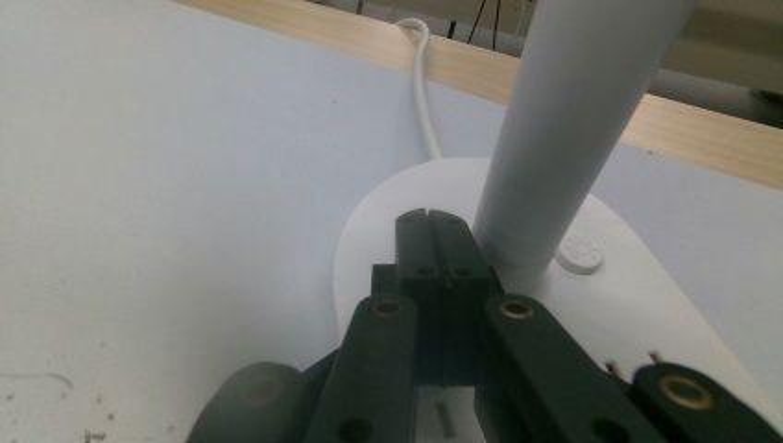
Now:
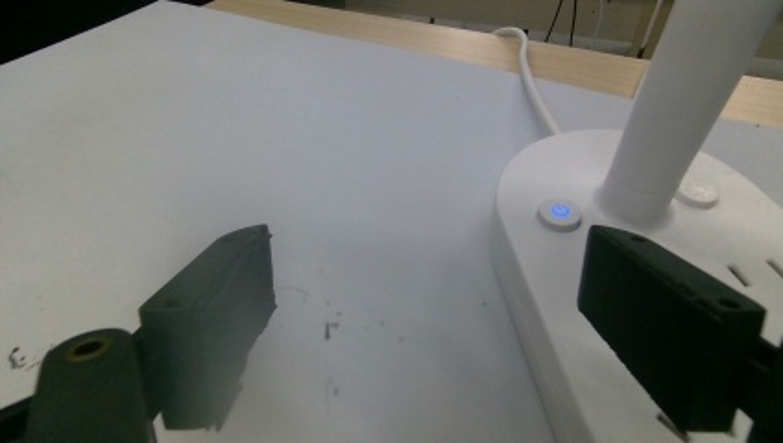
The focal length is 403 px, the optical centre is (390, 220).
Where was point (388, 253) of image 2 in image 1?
[204, 317]
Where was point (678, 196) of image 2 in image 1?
[557, 258]
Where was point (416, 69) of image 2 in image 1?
[293, 60]
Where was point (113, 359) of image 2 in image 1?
on the gripper
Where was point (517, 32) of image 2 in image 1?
[421, 24]
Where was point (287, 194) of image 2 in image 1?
[84, 225]
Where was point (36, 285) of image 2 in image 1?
out of view
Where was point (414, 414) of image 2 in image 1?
out of view
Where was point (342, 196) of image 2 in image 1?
[161, 229]
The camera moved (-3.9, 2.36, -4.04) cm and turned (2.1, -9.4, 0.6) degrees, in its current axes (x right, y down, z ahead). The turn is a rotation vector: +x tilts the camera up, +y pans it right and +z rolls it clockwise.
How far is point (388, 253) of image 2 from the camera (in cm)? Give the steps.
In image 1: (204, 317)
Lens distortion: small
With the camera's turn undone = (204, 317) rotated by (-2.1, 9.4, -0.6) degrees = (279, 328)
Shift in x = 279 - 388 = -109 px
Pixels from centre = 279 - 390 = -111 px
Depth = (focal length * move right - pixels from centre * move ahead) / shift = (403 * (-3.9) - (-111) * (-4.04)) / (-109) = (-1571.7 - 448.44) / (-109) = -2020.14 / (-109) = 18.5 cm
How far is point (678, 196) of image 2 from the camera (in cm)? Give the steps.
In image 1: (557, 258)
Lens distortion: small
With the camera's turn undone = (557, 258) rotated by (-2.1, 9.4, -0.6) degrees = (642, 275)
Shift in y = 275 - 196 = 79 px
Pixels from centre = 275 - 220 = 55 px
Depth = (focal length * move down - pixels from centre * move ahead) / shift = (403 * 2.36 - 55 * (-4.04)) / 79 = (951.08 - (-222.2)) / 79 = 1173.28 / 79 = 14.9 cm
